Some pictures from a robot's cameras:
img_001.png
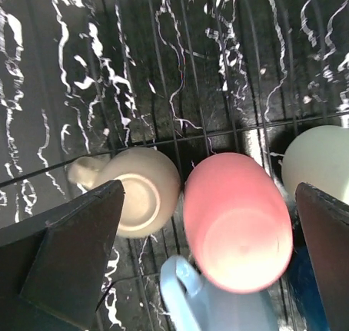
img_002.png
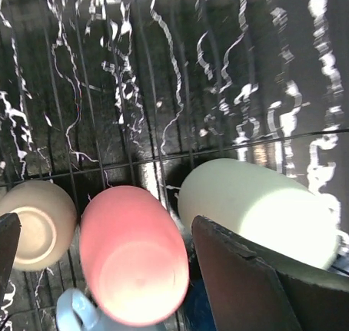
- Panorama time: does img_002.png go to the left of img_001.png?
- No
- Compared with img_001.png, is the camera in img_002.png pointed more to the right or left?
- Right
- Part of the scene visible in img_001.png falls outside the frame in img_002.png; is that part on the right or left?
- Left
